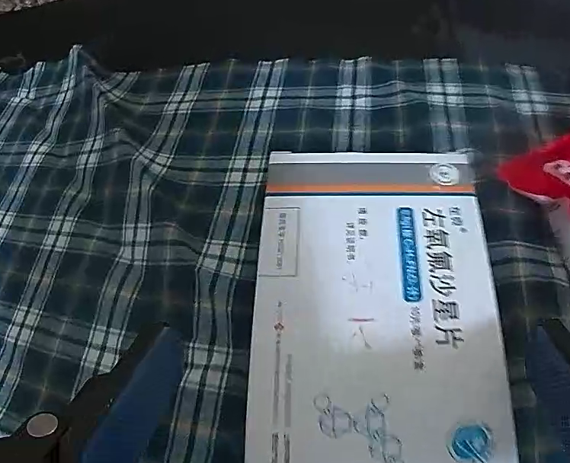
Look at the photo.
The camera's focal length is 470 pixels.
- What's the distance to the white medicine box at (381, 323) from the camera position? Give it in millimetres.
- It's roughly 113 millimetres from the lens.
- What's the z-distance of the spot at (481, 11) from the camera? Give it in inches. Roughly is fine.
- 8 inches.
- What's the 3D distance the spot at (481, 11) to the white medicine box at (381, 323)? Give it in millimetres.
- Estimated: 180 millimetres.
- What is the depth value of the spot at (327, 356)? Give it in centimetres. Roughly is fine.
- The spot at (327, 356) sits about 11 centimetres away.
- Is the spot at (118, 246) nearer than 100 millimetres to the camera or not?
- Nope.
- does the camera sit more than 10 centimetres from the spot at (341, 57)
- Yep.
